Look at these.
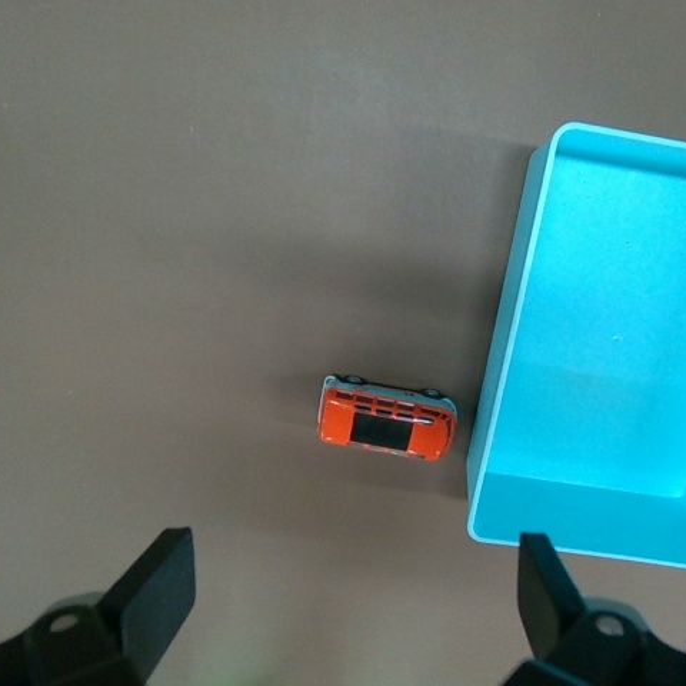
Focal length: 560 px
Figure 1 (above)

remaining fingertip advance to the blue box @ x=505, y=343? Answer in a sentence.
To be level with the blue box @ x=505, y=343, the gripper must still advance 9 inches.
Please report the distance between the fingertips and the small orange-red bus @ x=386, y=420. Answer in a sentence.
The small orange-red bus @ x=386, y=420 lies roughly 12 inches from the fingertips.
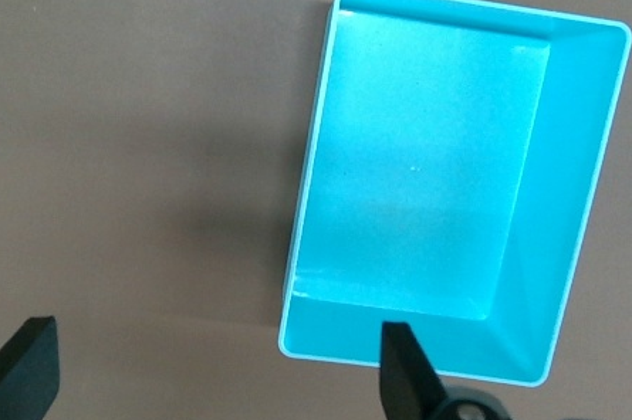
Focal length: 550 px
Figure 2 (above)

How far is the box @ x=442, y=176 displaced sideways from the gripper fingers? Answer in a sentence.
The horizontal offset in the image from the tool tip to the box @ x=442, y=176 is 8 inches right.
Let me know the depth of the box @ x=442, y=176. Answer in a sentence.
From the lens, the box @ x=442, y=176 is about 22 inches away.
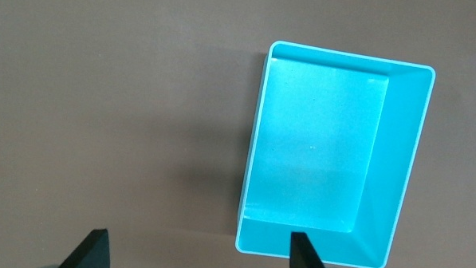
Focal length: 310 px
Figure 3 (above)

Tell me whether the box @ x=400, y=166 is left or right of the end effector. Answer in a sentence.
To center on the box @ x=400, y=166, the arm must translate right.
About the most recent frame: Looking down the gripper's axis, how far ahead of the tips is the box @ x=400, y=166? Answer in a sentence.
Looking down the gripper's axis, the fingertips are behind the box @ x=400, y=166 by 11 inches.
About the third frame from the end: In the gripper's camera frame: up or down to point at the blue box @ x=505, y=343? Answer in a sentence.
To point straight at the blue box @ x=505, y=343, the robot's hand shifts in its camera picture up.
